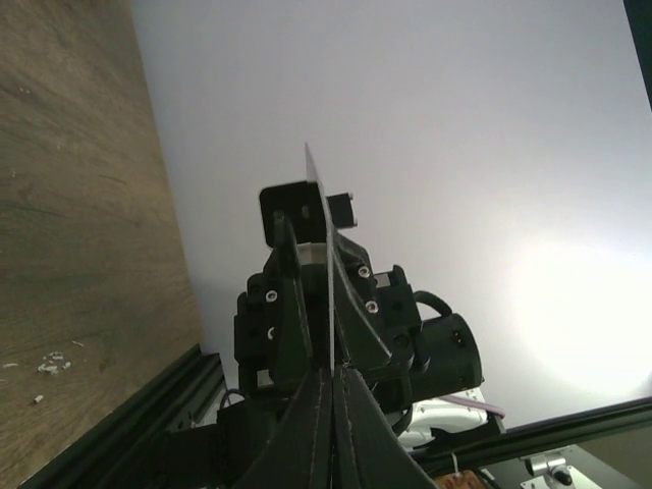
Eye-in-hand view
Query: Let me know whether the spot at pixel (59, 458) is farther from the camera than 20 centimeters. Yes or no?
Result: yes
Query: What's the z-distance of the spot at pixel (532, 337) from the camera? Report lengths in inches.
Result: approximately 30 inches
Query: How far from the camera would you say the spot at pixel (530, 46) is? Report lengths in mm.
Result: approximately 783 millimeters
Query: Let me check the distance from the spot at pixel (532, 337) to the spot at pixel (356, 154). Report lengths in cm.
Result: approximately 50 centimeters
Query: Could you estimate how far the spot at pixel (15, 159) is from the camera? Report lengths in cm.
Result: approximately 33 centimeters
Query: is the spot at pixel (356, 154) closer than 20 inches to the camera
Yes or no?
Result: no
